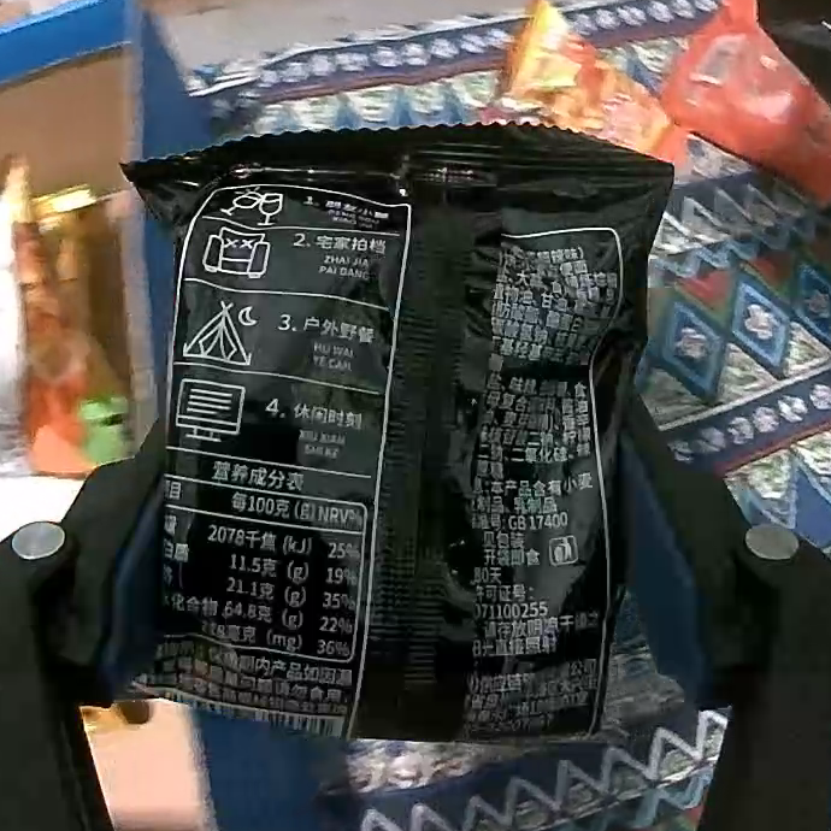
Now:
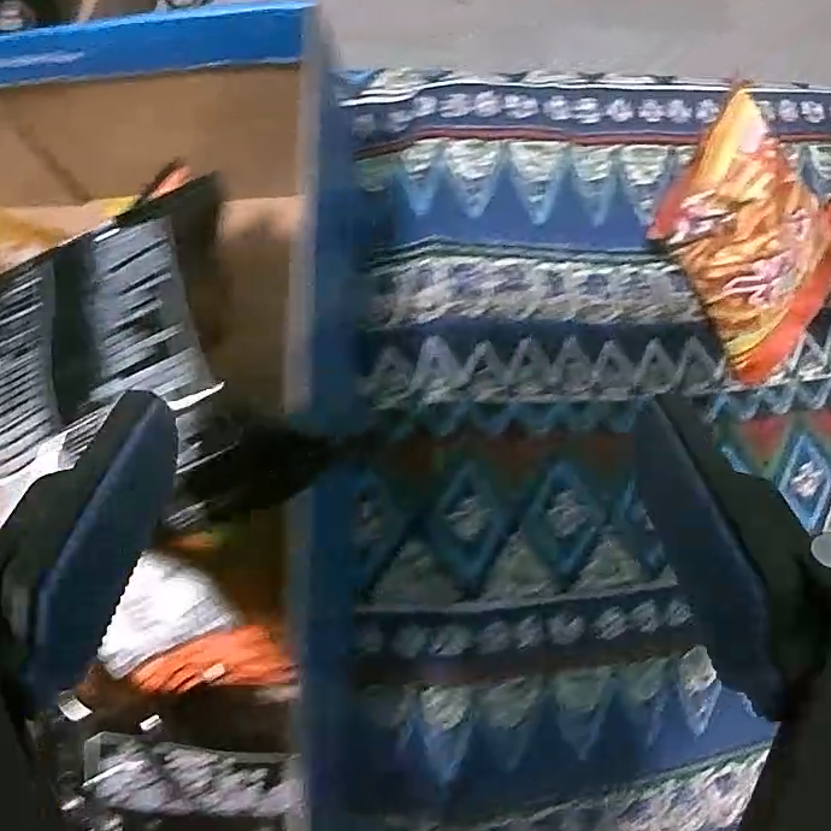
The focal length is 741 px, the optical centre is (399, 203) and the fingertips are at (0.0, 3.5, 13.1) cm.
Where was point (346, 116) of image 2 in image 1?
[203, 103]
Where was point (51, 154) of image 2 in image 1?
out of view
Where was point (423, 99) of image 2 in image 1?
[267, 73]
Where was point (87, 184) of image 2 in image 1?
out of view
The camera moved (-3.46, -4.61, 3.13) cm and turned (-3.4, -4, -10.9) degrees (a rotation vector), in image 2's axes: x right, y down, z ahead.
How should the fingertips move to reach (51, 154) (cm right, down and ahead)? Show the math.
In image 1: out of view, so can't triangulate
Estimated depth ≈ 27.8 cm
Right of the camera ≈ -14.2 cm
Down from the camera ≈ -2.0 cm
From the fingertips = (right, down, depth) - fingertips = (-14.2, -2.0, 27.8) - (0.0, 3.5, 13.1) = (-14.2, -5.5, 14.7) cm
Between the fingers? no
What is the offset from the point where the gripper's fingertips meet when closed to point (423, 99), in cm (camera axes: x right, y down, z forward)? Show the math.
In image 1: (267, 73)
Lens distortion: small
Corrected for the turn = (267, 73) rotated by (3.4, 4, 10.9) degrees = (349, 11)
Parallax in y = 11 - 99 = -88 px
Pixels from centre = 11 - 203 = -192 px
Depth = (focal length · move down - pixels from centre · move ahead) / parallax = (741 · (-4.61) - (-192) · 3.13) / (-88) = (-3416.01 - (-600.96)) / (-88) = -2815.05 / (-88) = 32.0 cm
Right of the camera = (x - centre x) · depth / focal length = (423 - 399) · 32.0 / 741 = 1.0 cm
Down from the camera = (y - centre y) · depth / focal length = (99 - 203) · 32.0 / 741 = -4.5 cm
From the fingertips = (right, down, depth) - fingertips = (1.0, -4.5, 32.0) - (0.0, 3.5, 13.1) = (1.0, -8.0, 18.9) cm
Between the fingers? no
